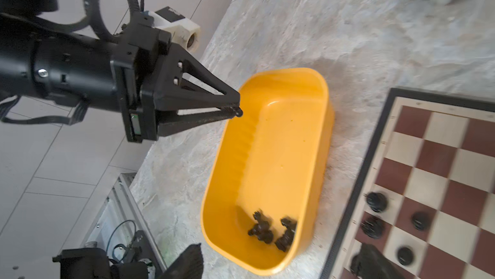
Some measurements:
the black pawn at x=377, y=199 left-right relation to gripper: right
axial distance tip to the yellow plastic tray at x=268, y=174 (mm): 224
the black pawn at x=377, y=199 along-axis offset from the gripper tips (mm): 118
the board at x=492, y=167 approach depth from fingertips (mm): 103
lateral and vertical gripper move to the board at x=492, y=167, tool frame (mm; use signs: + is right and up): 202, -29
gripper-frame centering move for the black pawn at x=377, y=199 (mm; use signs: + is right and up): 109, -79
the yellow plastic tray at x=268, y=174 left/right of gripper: left
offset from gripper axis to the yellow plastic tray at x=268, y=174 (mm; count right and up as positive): -14, -124
